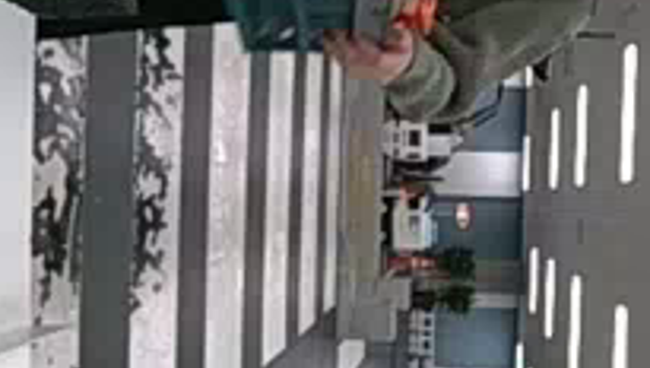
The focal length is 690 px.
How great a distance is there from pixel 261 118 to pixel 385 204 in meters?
5.406

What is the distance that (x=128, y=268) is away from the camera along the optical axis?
96.06 inches

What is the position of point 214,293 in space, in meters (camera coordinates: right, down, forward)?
(-0.513, 0.517, 3.283)

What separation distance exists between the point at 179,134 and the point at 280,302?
75.13 inches

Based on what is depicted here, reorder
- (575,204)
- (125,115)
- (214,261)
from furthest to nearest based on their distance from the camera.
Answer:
(575,204) > (214,261) > (125,115)

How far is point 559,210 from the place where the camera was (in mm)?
9657

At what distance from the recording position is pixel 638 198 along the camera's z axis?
224.15 inches

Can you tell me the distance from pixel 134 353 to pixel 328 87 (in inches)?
144.32

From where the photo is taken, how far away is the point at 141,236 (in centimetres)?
252.3

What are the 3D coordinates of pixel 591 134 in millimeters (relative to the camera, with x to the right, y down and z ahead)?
(3051, -563, 7636)

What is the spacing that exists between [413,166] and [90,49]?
8356mm

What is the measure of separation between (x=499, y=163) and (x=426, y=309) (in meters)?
3.416

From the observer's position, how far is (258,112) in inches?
152.87

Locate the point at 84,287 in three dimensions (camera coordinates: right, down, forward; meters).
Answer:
(-0.732, 0.318, 2.170)

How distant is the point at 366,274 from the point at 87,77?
17.883 feet

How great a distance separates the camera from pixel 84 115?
2.152 metres

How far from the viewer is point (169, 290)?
2.777 metres

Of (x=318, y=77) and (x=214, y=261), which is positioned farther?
(x=318, y=77)

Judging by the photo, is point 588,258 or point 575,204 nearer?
point 588,258

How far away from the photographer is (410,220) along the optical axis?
9113 millimetres

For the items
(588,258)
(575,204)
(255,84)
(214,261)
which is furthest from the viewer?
(575,204)

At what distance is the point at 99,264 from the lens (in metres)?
2.250

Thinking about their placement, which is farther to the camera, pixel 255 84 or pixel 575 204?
pixel 575 204
